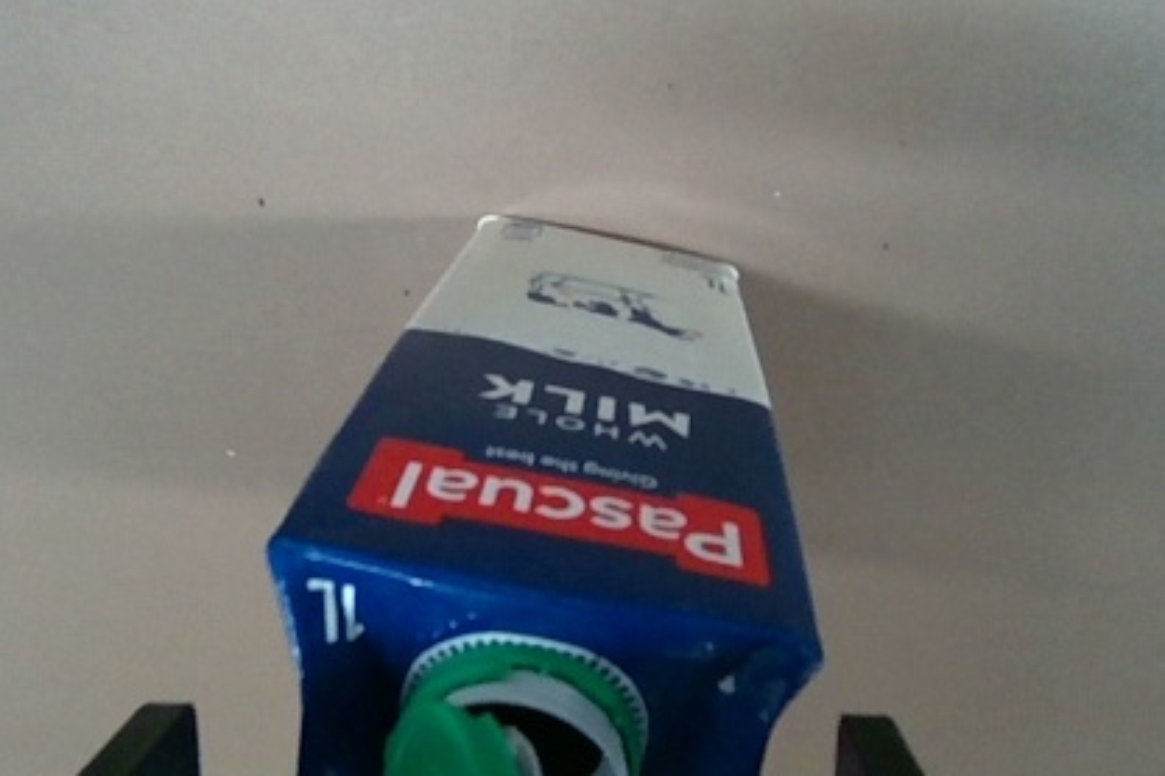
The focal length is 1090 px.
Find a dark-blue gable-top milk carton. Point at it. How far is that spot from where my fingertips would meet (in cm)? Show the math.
Where the fingertips would meet: at (519, 772), depth ≈ 16.4 cm
Dark-blue gable-top milk carton: at (537, 554), depth ≈ 13.3 cm
Forward = object depth - fingertip depth = 13.3 - 16.4 = -3.1 cm
Right of the fingertips ≈ 0.4 cm
Down from the fingertips ≈ -3.9 cm
Straight-line distance = √(forward² + right² + down²) = √((-3.1)² + 0.4² + (-3.9)²) = 5.0 cm
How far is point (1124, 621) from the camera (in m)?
0.340
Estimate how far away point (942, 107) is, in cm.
28.9
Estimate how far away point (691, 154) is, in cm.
29.7
